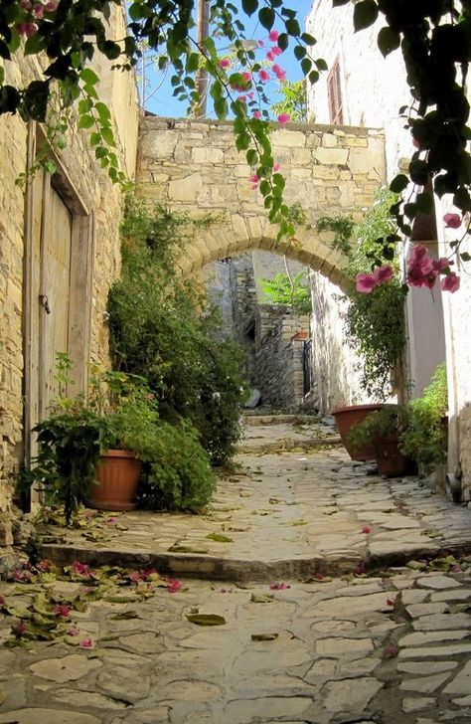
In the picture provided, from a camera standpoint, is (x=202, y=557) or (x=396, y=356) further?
(x=396, y=356)

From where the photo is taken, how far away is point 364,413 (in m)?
7.53

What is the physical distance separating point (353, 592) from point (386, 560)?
451 millimetres

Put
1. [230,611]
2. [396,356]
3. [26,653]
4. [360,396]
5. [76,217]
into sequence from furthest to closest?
1. [360,396]
2. [396,356]
3. [76,217]
4. [230,611]
5. [26,653]

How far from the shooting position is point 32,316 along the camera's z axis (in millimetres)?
4438

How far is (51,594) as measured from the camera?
3139 mm

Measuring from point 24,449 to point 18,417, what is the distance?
0.63 feet

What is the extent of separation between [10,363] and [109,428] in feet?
2.36

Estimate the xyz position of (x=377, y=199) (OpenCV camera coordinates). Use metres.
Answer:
(1.60, -1.83, 9.04)

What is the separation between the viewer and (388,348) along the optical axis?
27.5ft

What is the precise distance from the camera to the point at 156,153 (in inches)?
358

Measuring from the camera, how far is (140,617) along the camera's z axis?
302cm

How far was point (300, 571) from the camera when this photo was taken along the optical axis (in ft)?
12.2

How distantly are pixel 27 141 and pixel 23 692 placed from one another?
3.12 m

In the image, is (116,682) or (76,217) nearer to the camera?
(116,682)

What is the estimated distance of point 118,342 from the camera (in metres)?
7.09

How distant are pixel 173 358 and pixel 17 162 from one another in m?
3.26

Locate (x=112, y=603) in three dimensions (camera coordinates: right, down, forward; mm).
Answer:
(-486, 955, 3176)

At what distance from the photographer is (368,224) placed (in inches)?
340

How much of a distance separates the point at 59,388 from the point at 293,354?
10008 millimetres

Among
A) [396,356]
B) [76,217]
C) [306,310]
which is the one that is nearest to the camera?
[76,217]

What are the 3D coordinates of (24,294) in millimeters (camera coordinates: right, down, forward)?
(-1146, -364, 4352)
